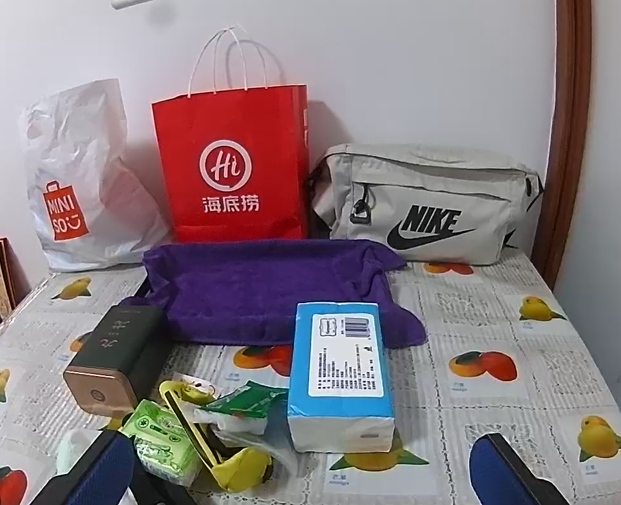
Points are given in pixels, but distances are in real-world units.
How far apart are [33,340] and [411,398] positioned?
0.527 m

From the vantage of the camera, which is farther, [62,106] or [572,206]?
[572,206]

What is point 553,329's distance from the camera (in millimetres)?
470

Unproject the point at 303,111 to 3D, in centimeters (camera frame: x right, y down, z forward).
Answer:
(-1.1, -23.4, 62.7)

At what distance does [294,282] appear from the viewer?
22.87 inches

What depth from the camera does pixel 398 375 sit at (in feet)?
1.346

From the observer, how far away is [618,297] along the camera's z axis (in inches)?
20.39

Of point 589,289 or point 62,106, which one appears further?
point 589,289

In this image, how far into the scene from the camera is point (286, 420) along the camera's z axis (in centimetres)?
33.4

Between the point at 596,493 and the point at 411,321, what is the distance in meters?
0.296

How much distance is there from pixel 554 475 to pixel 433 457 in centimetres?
12.5

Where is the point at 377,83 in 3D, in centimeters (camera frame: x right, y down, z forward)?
(12.0, -30.8, 66.4)

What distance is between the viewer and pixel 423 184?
1.963ft

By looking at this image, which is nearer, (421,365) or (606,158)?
(421,365)

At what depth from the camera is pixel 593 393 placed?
36.2cm

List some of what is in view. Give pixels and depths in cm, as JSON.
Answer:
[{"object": "blue tissue pack", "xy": [342, 375], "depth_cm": 33.5}, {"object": "grey Nike bag", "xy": [429, 210], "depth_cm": 59.7}]

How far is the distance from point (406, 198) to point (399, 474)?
414mm

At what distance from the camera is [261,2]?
0.605m
